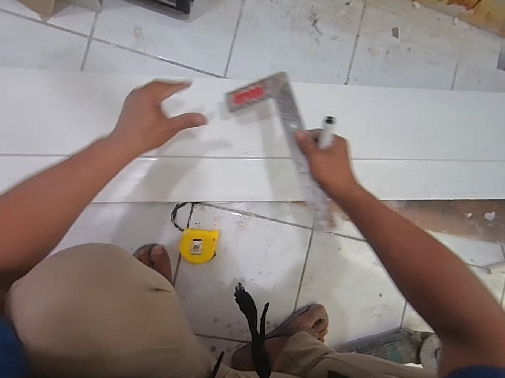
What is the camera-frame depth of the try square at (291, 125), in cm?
46.3
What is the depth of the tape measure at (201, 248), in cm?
58.9
